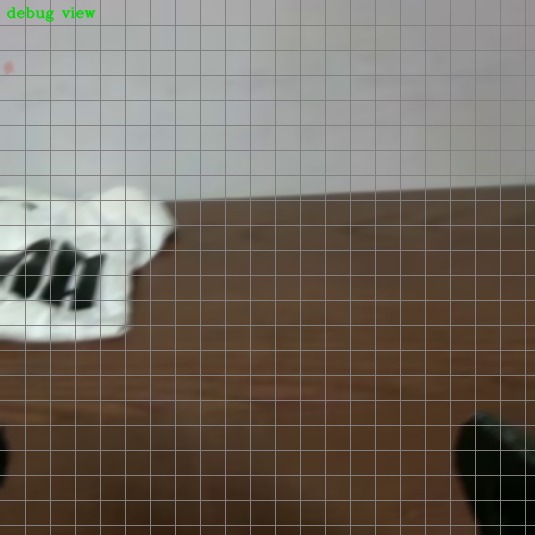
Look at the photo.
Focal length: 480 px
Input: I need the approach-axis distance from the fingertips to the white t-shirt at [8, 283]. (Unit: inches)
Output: ~11.0 inches
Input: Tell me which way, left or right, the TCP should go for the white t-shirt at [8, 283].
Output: left
